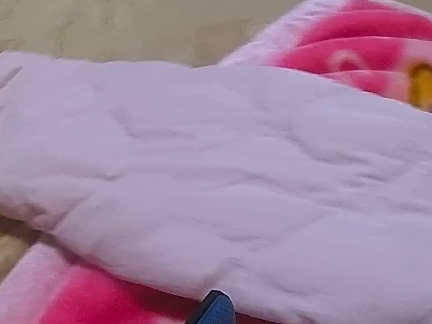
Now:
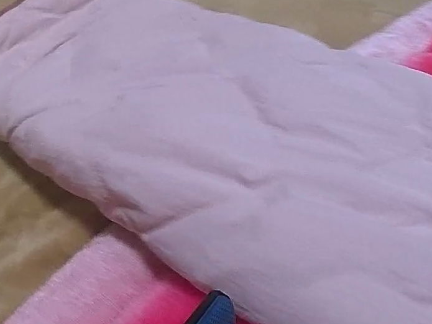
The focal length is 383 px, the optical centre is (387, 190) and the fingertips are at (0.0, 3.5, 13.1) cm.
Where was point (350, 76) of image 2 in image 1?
[203, 86]
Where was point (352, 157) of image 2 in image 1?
[190, 145]
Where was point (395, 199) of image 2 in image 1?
[216, 168]
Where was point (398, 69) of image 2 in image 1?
[252, 70]
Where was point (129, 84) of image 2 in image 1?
[38, 132]
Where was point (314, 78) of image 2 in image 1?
[172, 95]
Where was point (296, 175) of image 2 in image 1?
[143, 166]
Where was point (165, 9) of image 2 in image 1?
[66, 70]
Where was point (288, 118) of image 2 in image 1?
[144, 129]
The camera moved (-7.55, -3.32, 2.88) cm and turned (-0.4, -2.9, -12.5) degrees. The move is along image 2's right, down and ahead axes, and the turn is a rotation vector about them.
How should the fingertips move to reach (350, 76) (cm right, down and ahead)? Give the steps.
In image 1: (203, 86)
Lens distortion: too large to triangulate
Depth ~ 20.3 cm
Right of the camera ~ -2.0 cm
Down from the camera ~ -6.2 cm
From the fingertips = (right, down, depth) - fingertips = (-2.0, -6.2, 20.3) - (0.0, 3.5, 13.1) = (-2.0, -9.7, 7.2) cm
Would the fingertips close on that exact spot? no
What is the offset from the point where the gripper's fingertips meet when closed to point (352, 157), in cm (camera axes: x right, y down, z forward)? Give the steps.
In image 1: (190, 145)
Lens distortion: too large to triangulate
Depth ~ 15.9 cm
Right of the camera = (x - centre x) * depth / focal length = (352 - 387) * 15.9 / 383 = -1.5 cm
Down from the camera = (y - centre y) * depth / focal length = (157 - 190) * 15.9 / 383 = -1.4 cm
From the fingertips = (right, down, depth) - fingertips = (-1.5, -1.4, 15.9) - (0.0, 3.5, 13.1) = (-1.5, -4.9, 2.8) cm
Would the fingertips close on that exact spot? no
